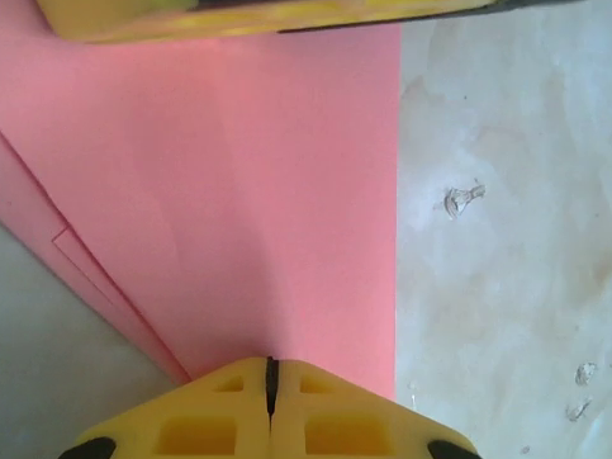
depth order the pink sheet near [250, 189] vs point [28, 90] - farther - The pink sheet near [250, 189].
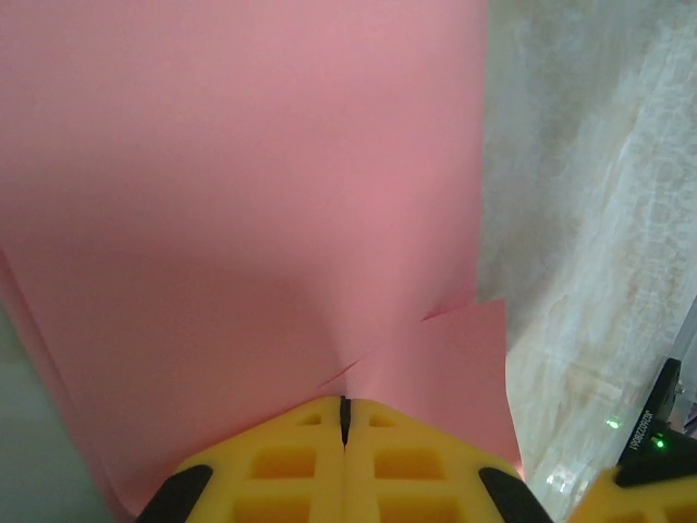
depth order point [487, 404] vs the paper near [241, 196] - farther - Point [487, 404].
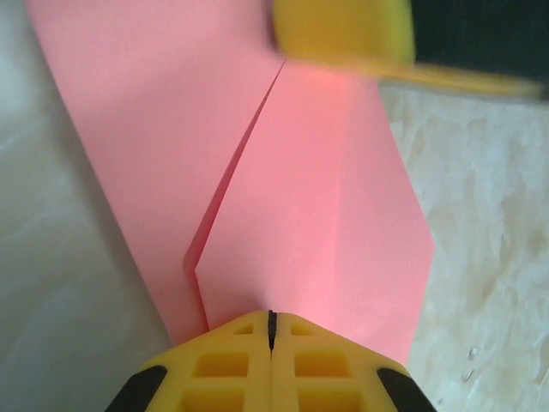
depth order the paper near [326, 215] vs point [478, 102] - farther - Point [478, 102].
